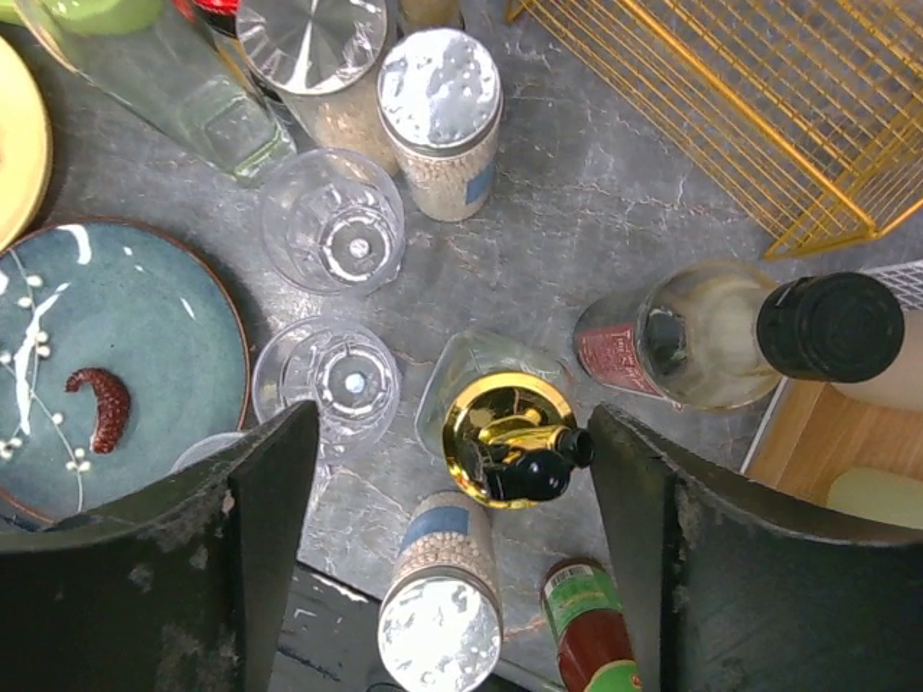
The z-distance from the camera to the bottle at (716,335) is twenty-one centimetres.
distance from the jar at (440,94) to the black cap at (831,327) is roughly nineteen centimetres
For the jar at (440,94), the width is five centimetres.
